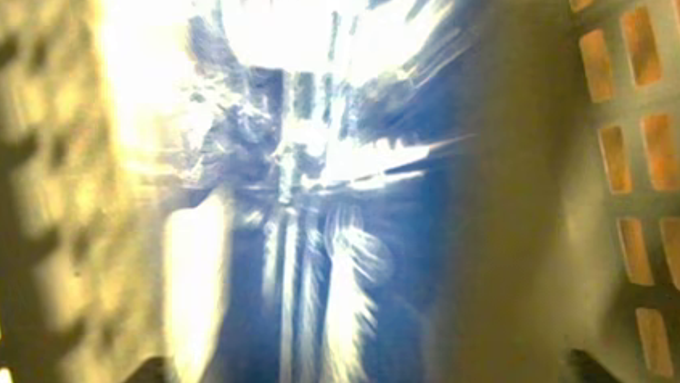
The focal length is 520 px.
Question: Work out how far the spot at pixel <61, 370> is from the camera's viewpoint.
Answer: 217 mm

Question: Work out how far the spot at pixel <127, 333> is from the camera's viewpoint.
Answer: 224 mm

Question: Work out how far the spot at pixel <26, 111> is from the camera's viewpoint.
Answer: 228 mm

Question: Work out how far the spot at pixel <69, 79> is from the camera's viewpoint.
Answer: 228 mm

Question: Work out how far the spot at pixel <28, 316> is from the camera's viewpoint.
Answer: 208 mm

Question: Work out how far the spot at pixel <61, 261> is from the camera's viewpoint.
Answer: 224 mm

